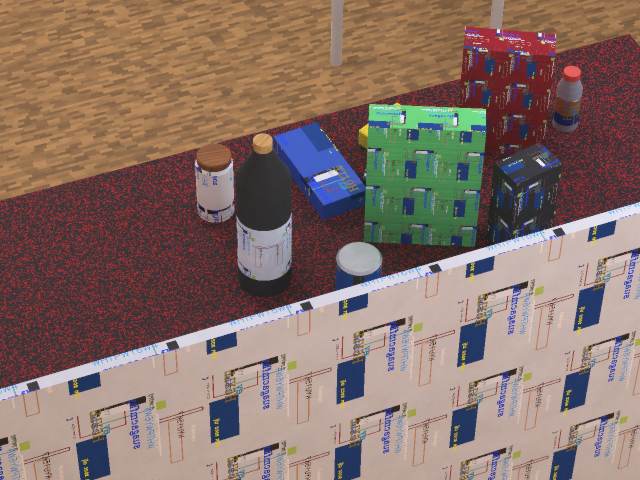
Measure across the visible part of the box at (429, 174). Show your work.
Physical span ≈ 18.7 cm
Opposite edges: (366, 172), (481, 177)
Span in pixels = √((481 - 366)² + (177 - 172)²) = 115 px
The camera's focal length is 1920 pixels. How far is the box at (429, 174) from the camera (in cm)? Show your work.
Depth = focal length · physical span / span in pixels = 1920 · 18.7 / 115 = 312.2 cm
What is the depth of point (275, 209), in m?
3.014
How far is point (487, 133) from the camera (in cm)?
337.0
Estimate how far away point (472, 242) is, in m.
3.232
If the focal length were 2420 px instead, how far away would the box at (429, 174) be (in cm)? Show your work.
Depth = focal length · physical span / span in pixels = 2420 · 18.7 / 115 = 393.5 cm
